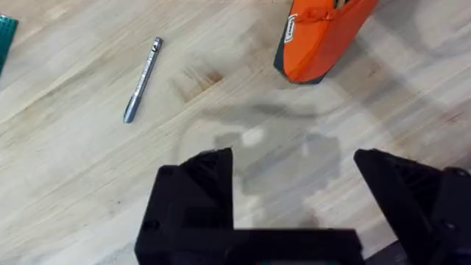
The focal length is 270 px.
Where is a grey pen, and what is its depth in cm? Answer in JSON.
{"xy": [141, 79], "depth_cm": 42.4}
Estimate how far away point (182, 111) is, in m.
0.426
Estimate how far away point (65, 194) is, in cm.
43.7
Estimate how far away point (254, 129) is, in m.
0.421
